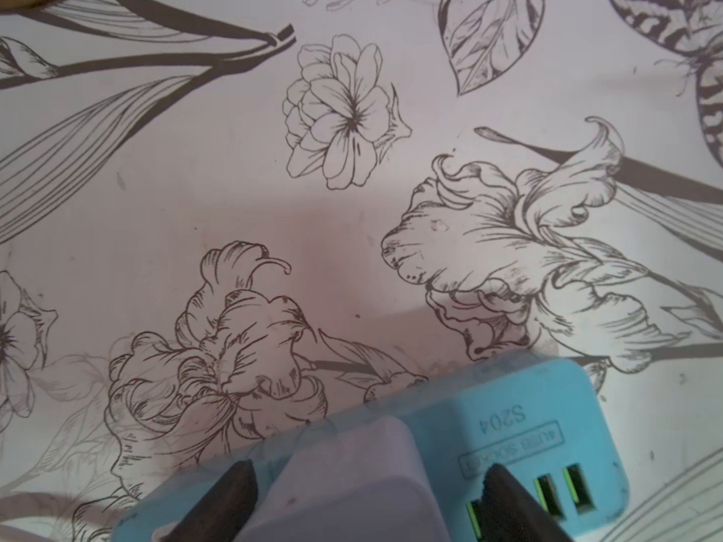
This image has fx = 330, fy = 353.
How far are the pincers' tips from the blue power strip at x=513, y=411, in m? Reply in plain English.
Looks like 0.048 m.
